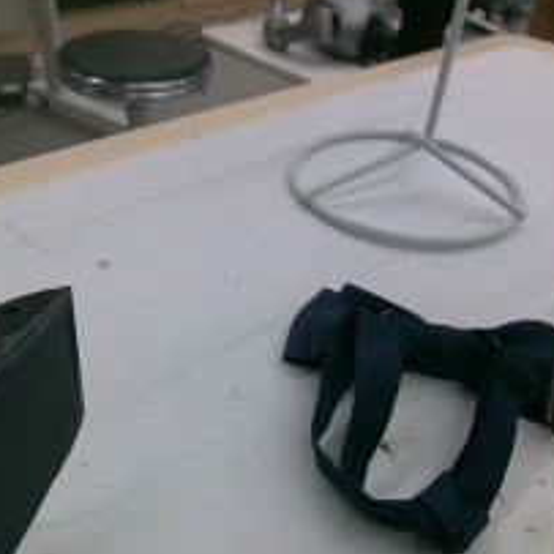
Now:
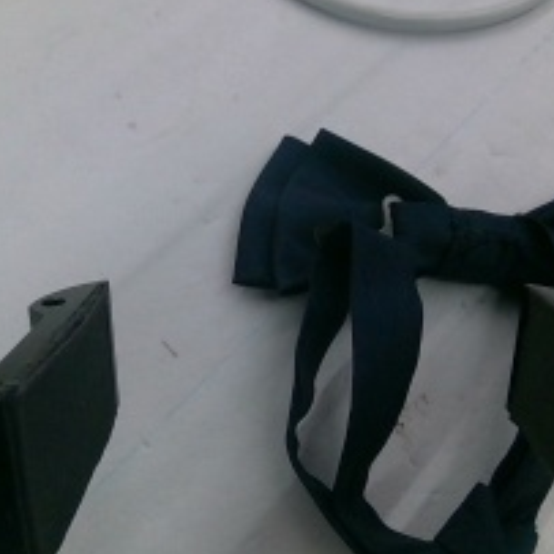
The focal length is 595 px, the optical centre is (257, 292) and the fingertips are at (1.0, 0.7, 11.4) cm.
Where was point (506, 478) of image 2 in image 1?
[460, 466]
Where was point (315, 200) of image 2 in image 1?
[338, 313]
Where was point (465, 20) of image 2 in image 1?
[445, 241]
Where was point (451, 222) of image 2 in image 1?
[426, 327]
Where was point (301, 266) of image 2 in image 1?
[329, 347]
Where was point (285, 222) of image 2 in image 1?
[318, 325]
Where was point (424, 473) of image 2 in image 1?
[407, 484]
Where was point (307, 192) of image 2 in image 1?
[334, 310]
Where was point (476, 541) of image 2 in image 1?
[441, 497]
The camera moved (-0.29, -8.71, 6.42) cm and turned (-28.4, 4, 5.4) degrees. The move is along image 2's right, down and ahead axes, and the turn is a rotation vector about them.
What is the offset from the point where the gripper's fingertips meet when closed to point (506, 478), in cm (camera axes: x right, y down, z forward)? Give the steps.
Match in image 1: (460, 466)
Lens distortion: small
With the camera's turn undone = (460, 466) rotated by (28.4, -4, -5.4) degrees = (413, 147)
Shift in y = 147 - 478 = -331 px
Pixels from centre = 147 - 292 = -145 px
Depth = (focal length * move down - pixels from centre * move ahead) / shift = (595 * (-8.71) - (-145) * 6.42) / (-331) = (-5182.45 - (-930.9)) / (-331) = -4251.55 / (-331) = 12.8 cm
Right of the camera = (x - centre x) * depth / focal length = (506 - 257) * 12.8 / 595 = 5.4 cm
Down from the camera = (y - centre y) * depth / focal length = (478 - 292) * 12.8 / 595 = 4.0 cm
Offset = (right, down, depth) - fingertips = (5.4, 4.0, 12.8) - (1.0, 0.7, 11.4) = (4.4, 3.3, 1.4) cm
Between the fingers? no
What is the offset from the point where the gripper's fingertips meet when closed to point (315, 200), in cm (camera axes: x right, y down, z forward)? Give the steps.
Match in image 1: (338, 313)
Lens distortion: small
With the camera's turn undone = (338, 313) rotated by (28.4, -4, -5.4) degrees = (289, -9)
Shift in y = -9 - 200 = -209 px
Pixels from centre = -9 - 292 = -301 px
Depth = (focal length * move down - pixels from centre * move ahead) / shift = (595 * (-8.71) - (-301) * 6.42) / (-209) = (-5182.45 - (-1932.42)) / (-209) = -3250.03 / (-209) = 15.6 cm
Right of the camera = (x - centre x) * depth / focal length = (315 - 257) * 15.6 / 595 = 1.5 cm
Down from the camera = (y - centre y) * depth / focal length = (200 - 292) * 15.6 / 595 = -2.4 cm
Offset = (right, down, depth) - fingertips = (1.5, -2.4, 15.6) - (1.0, 0.7, 11.4) = (0.5, -3.1, 4.2) cm
Between the fingers? no
